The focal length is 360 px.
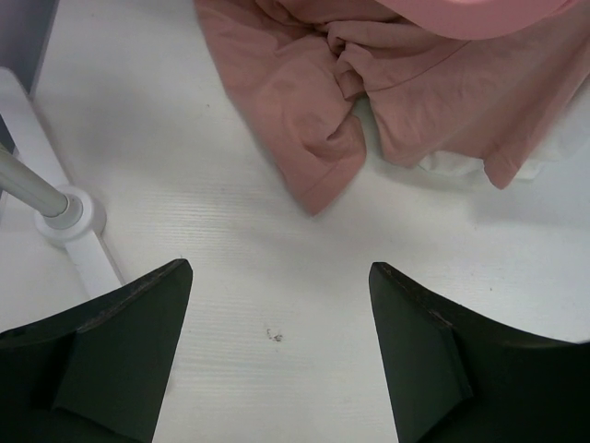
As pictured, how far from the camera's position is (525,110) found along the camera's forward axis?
0.303m

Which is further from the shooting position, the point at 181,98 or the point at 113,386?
the point at 181,98

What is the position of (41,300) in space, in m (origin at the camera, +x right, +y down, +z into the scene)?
(-0.238, 0.070, 0.340)

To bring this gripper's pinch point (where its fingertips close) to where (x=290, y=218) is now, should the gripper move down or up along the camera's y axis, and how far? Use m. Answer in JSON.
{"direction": "up", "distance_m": 0.026}

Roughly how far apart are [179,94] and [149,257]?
7.49 inches

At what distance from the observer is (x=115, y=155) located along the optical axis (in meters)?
0.385

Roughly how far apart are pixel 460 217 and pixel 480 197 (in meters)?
0.037

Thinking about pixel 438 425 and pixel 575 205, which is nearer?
pixel 438 425

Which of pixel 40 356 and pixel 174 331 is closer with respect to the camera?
pixel 40 356

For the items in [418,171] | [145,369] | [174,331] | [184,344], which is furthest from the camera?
[418,171]

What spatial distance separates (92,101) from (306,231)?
11.02 inches

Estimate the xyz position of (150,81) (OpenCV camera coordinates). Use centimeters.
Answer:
(-16.2, -16.8, 41.3)

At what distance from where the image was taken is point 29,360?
60 millimetres

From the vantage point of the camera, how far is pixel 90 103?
1.310ft

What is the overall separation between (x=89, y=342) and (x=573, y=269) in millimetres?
473

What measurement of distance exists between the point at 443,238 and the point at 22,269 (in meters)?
0.430

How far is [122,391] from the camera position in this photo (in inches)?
3.62

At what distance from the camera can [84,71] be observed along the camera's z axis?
41.0 centimetres

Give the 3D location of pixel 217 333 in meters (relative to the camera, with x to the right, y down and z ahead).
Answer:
(-0.071, 0.102, 0.346)

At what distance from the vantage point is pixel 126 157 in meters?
0.386

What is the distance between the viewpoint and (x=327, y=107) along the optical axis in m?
0.377

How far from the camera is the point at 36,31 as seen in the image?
0.422m

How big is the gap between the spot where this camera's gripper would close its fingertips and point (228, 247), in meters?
0.227

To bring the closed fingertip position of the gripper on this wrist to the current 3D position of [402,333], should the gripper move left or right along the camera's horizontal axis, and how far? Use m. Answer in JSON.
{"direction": "right", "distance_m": 0.038}

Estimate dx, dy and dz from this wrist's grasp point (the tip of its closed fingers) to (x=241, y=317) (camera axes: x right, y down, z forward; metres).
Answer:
(-0.043, 0.070, 0.202)

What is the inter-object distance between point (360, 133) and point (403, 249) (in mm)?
137

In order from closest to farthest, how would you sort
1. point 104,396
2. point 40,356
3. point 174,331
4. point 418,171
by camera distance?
point 40,356 → point 104,396 → point 174,331 → point 418,171
